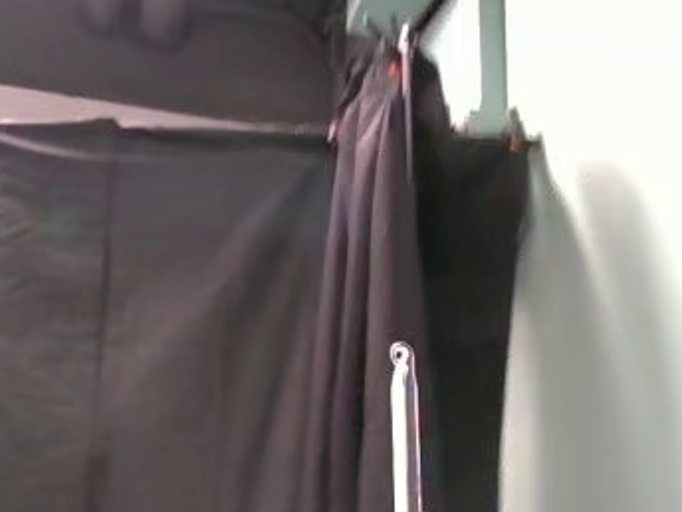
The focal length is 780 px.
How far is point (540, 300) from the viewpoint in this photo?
4.333ft

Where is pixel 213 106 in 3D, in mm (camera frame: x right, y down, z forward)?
(-481, -557, 3057)

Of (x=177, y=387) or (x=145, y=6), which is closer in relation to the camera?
(x=177, y=387)

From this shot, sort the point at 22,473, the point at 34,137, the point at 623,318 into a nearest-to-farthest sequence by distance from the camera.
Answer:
the point at 623,318
the point at 22,473
the point at 34,137

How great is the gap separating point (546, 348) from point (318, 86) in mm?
2111

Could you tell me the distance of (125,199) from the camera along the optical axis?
4.508ft

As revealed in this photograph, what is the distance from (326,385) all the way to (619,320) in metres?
0.430

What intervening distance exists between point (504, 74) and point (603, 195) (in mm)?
503

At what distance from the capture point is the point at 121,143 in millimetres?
1422

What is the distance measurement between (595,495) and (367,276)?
453mm

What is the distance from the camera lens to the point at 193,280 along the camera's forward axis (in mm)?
1316

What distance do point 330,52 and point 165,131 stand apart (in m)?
1.913

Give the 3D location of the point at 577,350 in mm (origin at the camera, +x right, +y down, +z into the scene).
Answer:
(364, 145, 1183)

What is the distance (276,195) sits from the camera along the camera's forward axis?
1399mm

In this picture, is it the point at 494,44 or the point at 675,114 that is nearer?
the point at 675,114

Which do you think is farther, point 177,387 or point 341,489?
point 177,387

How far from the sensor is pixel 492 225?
1.377 metres

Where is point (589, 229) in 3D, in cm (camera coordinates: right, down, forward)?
(38.4, -4.0, 120.9)

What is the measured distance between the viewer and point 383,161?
1157 mm

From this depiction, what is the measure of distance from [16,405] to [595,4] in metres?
1.118

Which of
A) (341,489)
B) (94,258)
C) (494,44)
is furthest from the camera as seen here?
(494,44)

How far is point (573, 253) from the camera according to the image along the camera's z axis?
1.242m

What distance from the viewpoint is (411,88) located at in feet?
4.117
